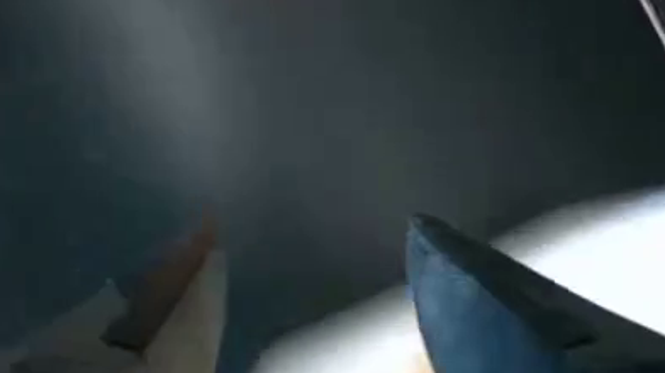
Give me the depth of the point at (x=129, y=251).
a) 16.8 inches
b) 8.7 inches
b
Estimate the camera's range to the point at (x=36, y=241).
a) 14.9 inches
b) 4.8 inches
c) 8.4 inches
c
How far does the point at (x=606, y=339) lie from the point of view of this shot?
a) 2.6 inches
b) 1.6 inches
a
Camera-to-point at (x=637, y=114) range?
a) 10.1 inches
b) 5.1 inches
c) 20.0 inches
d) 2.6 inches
a
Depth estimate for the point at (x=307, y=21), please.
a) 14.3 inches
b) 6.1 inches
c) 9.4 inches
c
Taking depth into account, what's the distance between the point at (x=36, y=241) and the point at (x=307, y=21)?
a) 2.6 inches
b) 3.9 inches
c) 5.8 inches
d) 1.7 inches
c
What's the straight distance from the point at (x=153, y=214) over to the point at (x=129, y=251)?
0.7 inches.
